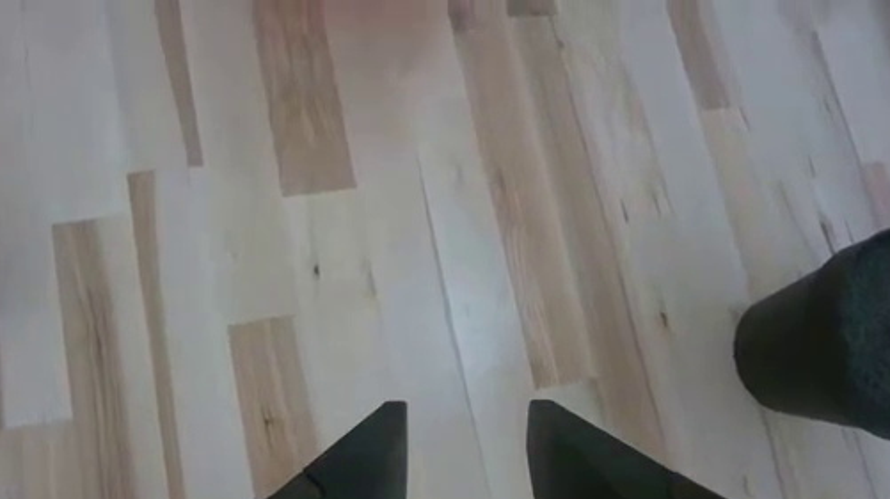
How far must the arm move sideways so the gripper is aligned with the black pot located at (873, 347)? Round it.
24 cm right
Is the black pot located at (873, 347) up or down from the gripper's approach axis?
down
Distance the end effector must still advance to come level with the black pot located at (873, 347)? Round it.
20 cm
